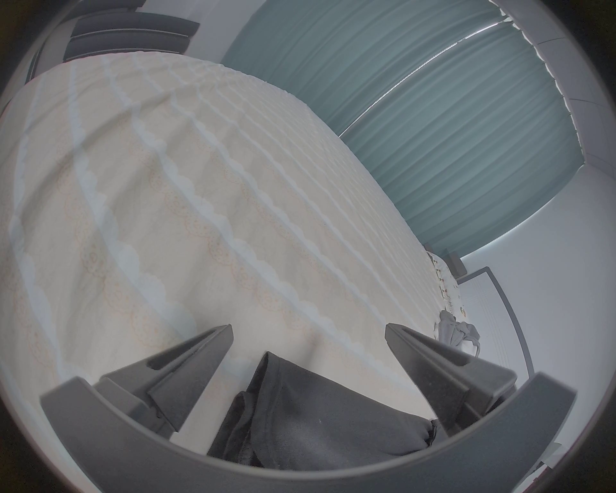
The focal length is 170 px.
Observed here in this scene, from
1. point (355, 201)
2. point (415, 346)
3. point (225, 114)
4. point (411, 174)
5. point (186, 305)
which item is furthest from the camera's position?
point (411, 174)

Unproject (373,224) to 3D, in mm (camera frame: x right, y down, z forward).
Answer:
(193, -63, 458)

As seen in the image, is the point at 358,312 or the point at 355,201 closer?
the point at 358,312

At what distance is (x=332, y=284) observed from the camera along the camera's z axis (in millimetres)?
209

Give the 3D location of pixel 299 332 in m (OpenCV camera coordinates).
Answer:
(-0.006, 0.079, 0.143)

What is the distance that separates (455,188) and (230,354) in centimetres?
178.9

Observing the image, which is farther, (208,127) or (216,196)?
(208,127)

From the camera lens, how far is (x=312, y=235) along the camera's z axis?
0.755ft

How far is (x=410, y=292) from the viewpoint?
424 mm

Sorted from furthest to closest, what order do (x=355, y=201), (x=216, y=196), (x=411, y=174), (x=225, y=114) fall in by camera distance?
(x=411, y=174), (x=355, y=201), (x=225, y=114), (x=216, y=196)

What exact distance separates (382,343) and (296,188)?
279 mm

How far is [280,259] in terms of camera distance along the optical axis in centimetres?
17.1

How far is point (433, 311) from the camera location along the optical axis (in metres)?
0.545

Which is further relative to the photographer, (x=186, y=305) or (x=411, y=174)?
(x=411, y=174)

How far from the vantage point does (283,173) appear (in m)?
0.259

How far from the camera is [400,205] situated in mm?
1384

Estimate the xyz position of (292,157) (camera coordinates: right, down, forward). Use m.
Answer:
(-0.029, -0.181, 0.312)

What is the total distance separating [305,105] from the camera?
0.920 metres

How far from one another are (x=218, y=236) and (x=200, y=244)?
18 millimetres

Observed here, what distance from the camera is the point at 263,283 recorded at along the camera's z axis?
0.144 metres

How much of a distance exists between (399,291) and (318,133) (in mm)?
661

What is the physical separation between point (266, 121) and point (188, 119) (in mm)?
215
